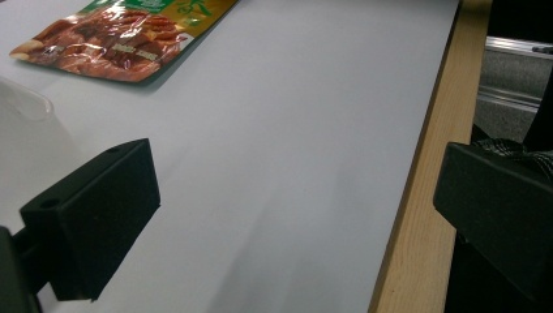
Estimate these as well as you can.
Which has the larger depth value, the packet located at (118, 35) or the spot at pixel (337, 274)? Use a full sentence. Of the packet located at (118, 35) and the spot at pixel (337, 274), the more remote from the camera is the packet located at (118, 35).
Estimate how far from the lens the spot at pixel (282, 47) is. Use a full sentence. Seen from the camera, the spot at pixel (282, 47) lies at a depth of 257 millimeters.
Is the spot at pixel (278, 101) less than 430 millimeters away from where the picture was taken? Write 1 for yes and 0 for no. 1
